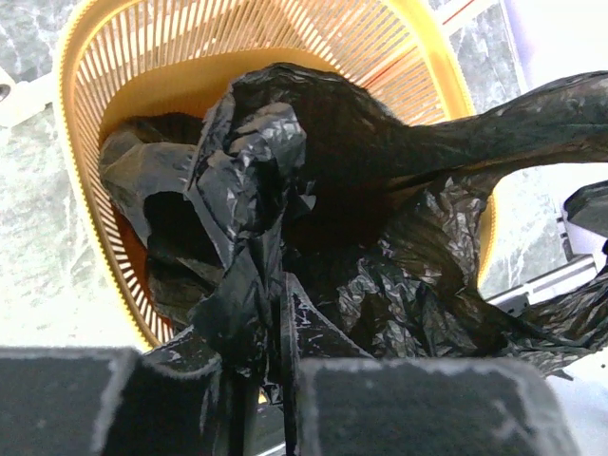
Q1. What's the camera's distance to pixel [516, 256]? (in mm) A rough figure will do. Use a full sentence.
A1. Looking through the camera, pixel [516, 256] is about 698 millimetres away.

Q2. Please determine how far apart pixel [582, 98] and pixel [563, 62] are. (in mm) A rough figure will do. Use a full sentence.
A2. The real-world distance between pixel [582, 98] and pixel [563, 62] is approximately 703 millimetres.

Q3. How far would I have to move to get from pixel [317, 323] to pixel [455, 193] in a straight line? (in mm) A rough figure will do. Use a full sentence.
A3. Measured point to point, pixel [317, 323] and pixel [455, 193] are 121 millimetres apart.

